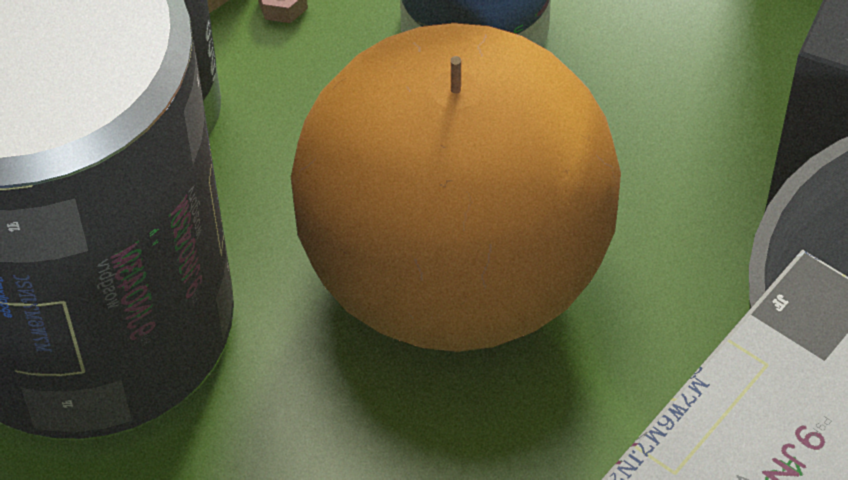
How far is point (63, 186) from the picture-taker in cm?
40.4

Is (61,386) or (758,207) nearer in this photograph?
(61,386)

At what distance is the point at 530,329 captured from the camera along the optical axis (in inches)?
18.69

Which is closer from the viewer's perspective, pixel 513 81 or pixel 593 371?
pixel 513 81

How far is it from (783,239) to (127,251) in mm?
140

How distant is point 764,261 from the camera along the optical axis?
38.9cm

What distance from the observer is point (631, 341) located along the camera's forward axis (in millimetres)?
502

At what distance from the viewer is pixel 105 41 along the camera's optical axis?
1.367 ft

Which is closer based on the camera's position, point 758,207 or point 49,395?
point 49,395

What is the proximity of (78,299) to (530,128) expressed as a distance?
10.8 centimetres

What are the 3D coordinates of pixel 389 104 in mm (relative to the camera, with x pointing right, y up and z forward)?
(-8, 31, 455)

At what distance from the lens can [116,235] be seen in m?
0.424

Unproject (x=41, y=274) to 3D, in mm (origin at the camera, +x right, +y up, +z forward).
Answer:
(-82, -7, 426)

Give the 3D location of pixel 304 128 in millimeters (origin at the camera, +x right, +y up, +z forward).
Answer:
(-29, 27, 476)

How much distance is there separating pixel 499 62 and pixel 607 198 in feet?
0.134

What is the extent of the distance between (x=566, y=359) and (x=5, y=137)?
16.3 centimetres

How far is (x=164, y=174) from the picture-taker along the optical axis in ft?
1.391

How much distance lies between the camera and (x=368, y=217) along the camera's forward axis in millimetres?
452

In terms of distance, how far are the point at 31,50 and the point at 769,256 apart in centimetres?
15.8

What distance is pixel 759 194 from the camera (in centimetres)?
52.9
